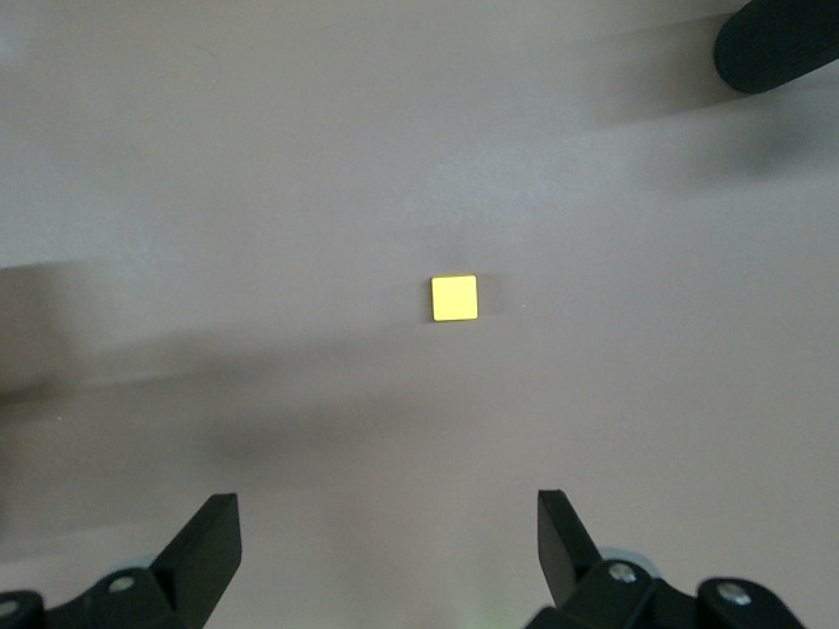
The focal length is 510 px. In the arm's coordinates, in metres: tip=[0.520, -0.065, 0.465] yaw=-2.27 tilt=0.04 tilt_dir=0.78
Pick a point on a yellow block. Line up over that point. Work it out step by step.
Yellow block: at (452, 294)
Spot straight below the gripper: (425, 321)
Offset right in the image ≈ 0.033 m
Offset up in the image ≈ 0.037 m
Image right, in the arm's axes = (cos(yaw), sin(yaw)) = (cos(-2.27), sin(-2.27)) = (-0.644, -0.765)
Image up, in the arm's axes = (-sin(yaw), cos(yaw)) = (0.765, -0.644)
Move = offset right · image right + offset up · image up = 0.033 · (-0.644, -0.765) + 0.037 · (0.765, -0.644) = (0.007, -0.049) m
New position = tip + move = (0.520, -0.065) + (0.007, -0.049) = (0.527, -0.114) m
Distance to move = √(0.007² + (-0.049)²) = 0.049 m
Lined up before the move (within 0.02 m)? 0.049 ≥ 0.02, so no
